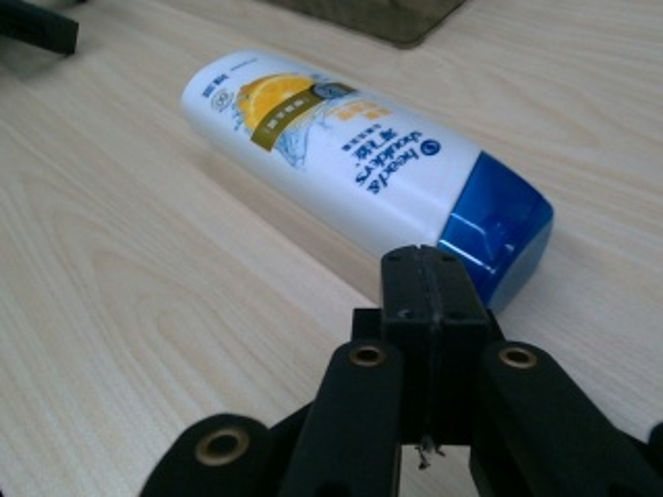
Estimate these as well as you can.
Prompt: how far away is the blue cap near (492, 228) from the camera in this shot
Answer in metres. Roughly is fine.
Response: 0.13

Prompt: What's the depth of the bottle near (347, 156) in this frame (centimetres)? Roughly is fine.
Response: 16

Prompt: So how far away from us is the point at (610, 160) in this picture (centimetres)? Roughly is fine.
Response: 17

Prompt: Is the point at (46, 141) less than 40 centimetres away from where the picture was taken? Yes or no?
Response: Yes.

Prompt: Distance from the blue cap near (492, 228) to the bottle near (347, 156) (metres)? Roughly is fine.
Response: 0.06

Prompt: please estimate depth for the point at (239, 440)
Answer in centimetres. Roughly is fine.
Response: 6

